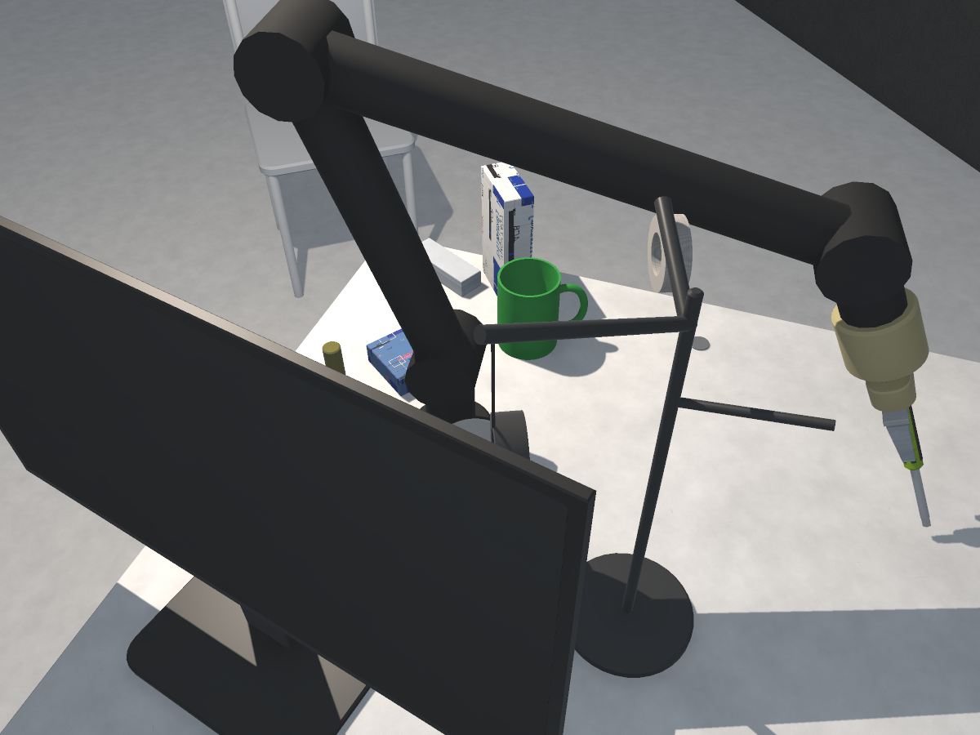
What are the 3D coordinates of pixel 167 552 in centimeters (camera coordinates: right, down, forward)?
(-29.3, 16.9, 74.8)

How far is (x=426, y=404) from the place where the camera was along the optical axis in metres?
0.86

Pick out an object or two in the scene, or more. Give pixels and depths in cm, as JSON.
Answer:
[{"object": "block", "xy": [452, 269], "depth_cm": 114.8}, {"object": "mug", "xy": [532, 307], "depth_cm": 99.4}]

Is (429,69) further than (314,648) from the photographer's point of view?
No

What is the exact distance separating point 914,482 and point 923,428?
158 mm

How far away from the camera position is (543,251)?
2710 millimetres

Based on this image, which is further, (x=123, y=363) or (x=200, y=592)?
(x=200, y=592)

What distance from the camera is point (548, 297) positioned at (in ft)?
3.25

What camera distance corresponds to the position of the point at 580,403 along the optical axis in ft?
3.29

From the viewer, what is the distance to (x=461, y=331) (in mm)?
831

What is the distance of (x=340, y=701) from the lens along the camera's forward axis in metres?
0.73

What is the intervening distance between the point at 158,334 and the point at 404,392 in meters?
0.55

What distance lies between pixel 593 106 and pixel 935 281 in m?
1.52

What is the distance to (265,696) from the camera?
738 millimetres

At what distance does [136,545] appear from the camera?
75.42 inches

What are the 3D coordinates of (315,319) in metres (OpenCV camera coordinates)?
(-0.526, -0.144, 2.476)

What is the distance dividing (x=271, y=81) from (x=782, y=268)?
229.5 cm

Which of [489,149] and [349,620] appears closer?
[349,620]
